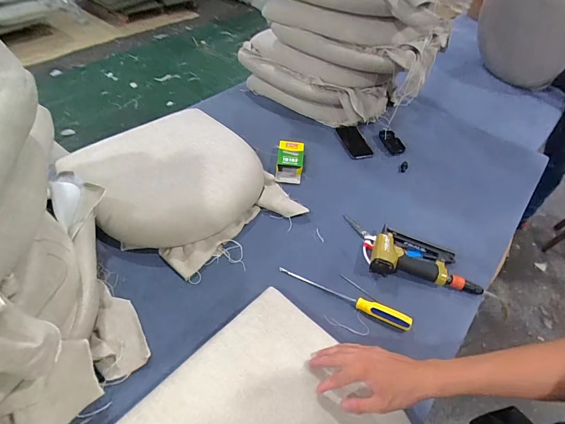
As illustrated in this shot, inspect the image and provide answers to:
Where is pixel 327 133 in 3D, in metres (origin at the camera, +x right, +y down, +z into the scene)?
(0.156, -0.272, 1.136)

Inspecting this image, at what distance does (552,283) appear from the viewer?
1.65 metres

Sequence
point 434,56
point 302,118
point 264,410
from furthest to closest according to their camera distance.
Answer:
point 302,118
point 434,56
point 264,410

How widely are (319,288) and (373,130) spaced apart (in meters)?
0.64

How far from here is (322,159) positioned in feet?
3.37

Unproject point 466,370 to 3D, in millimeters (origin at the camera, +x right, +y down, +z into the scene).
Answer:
(236, 204, 423)

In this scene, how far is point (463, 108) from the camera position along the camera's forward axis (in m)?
1.36

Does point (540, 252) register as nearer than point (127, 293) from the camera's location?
No

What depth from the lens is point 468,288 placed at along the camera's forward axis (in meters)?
0.73

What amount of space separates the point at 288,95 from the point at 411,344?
87.4 cm

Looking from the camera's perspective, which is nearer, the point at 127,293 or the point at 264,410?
the point at 264,410

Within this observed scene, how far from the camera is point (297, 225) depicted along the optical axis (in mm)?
845

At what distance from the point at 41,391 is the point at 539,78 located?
5.651 ft

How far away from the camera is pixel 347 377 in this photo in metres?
0.48

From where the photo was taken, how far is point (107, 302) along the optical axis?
0.67m

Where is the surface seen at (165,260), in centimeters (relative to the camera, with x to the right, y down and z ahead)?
(-26.5, 10.9, 74.7)

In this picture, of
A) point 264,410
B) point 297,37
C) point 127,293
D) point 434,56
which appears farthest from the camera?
point 297,37

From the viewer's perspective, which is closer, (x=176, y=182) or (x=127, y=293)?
(x=127, y=293)

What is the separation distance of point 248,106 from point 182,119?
0.29 meters

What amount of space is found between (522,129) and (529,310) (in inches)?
33.15

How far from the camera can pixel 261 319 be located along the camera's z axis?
1.977 feet

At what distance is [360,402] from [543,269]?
1.74 m

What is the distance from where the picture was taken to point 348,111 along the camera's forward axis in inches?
43.56
